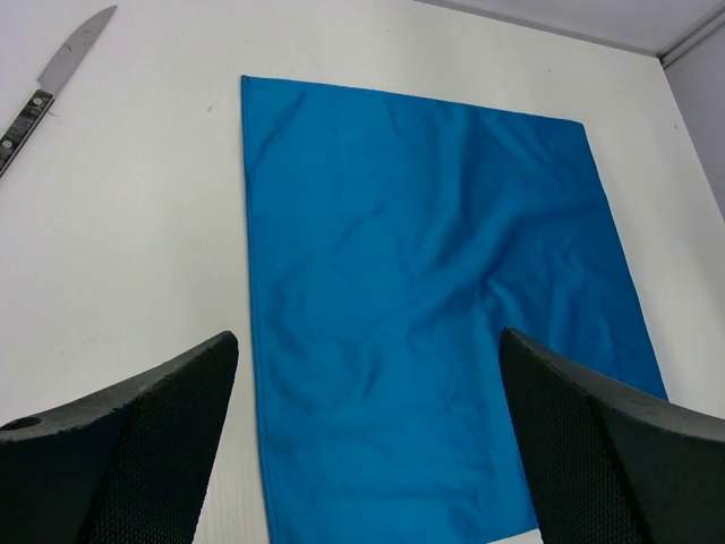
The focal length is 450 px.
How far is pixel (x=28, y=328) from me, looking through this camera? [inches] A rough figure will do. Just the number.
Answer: 13
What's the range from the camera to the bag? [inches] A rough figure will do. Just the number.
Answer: Not in frame
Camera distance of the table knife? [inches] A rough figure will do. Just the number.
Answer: 15
